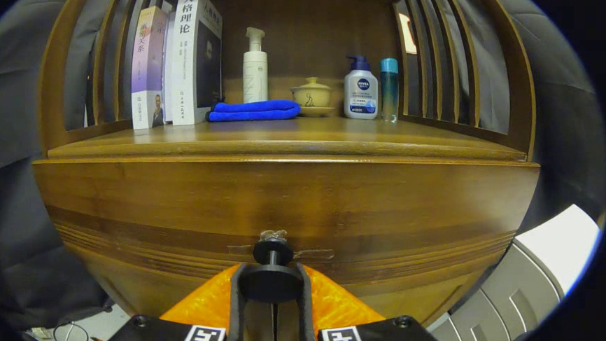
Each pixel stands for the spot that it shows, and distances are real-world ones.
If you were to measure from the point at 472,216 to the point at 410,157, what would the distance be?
99 mm

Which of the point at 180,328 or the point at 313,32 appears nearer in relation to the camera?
the point at 180,328

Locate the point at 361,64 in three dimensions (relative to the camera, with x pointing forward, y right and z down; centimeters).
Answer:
(36.6, 11.1, -22.0)

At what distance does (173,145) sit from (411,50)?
490 mm

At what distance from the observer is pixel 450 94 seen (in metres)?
0.293

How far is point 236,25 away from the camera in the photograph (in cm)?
39.7

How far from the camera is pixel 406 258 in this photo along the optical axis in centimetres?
16.8

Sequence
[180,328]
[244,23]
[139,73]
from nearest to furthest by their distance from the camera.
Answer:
[180,328] → [139,73] → [244,23]

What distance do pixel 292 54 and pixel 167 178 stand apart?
42.1cm

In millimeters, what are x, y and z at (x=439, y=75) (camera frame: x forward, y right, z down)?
(310, 238, -186)

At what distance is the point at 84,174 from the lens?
0.127 m

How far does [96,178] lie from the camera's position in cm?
12.9

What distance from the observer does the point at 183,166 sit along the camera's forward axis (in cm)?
13.2

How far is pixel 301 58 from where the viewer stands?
0.435 m

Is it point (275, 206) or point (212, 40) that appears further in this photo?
point (212, 40)

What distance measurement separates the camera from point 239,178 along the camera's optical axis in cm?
13.7

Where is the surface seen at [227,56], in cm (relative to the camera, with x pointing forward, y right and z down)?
(42.0, -15.4, -28.6)

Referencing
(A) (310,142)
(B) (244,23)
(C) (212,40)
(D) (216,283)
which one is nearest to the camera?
(D) (216,283)

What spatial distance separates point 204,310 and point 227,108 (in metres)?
0.302

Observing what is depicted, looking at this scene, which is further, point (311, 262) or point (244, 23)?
point (244, 23)

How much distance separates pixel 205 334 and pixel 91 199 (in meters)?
0.174

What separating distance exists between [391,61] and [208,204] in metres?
0.410

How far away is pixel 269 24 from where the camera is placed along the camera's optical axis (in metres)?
0.402
